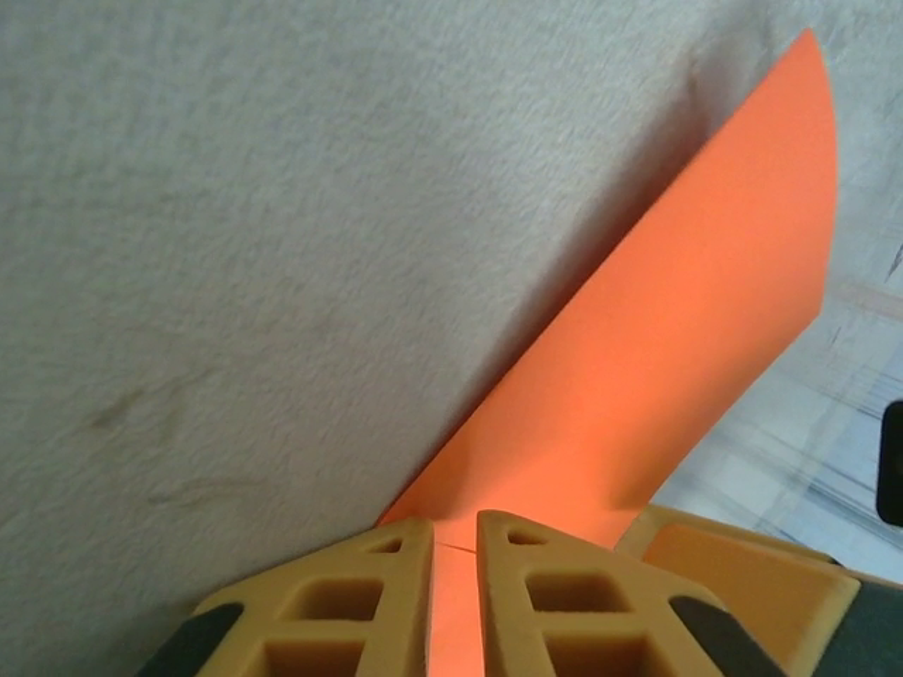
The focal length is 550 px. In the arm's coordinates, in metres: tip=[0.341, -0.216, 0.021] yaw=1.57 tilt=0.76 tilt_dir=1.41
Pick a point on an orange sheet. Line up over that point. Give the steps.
Orange sheet: pixel (713, 282)
Going straight down, the gripper lands at: (440, 526)
Error right in the image: about 0.075 m
Error up in the image: about 0.024 m
Image right, in the arm's axes = (cos(yaw), sin(yaw)) = (cos(1.57), sin(1.57)) = (0.001, 1.000)
Image up, in the arm's axes = (-sin(yaw), cos(yaw)) = (-1.000, 0.001)
Move = error right * image right + error up * image up = 0.075 * (0.001, 1.000) + 0.024 * (-1.000, 0.001) = (-0.024, 0.075) m
New position = tip + move = (0.341, -0.216) + (-0.024, 0.075) = (0.317, -0.141) m
Length of the move = sqrt((-0.024)^2 + 0.075^2) = 0.079 m
Lined up before moving (within 0.02 m)? 0.079 >= 0.02, so no
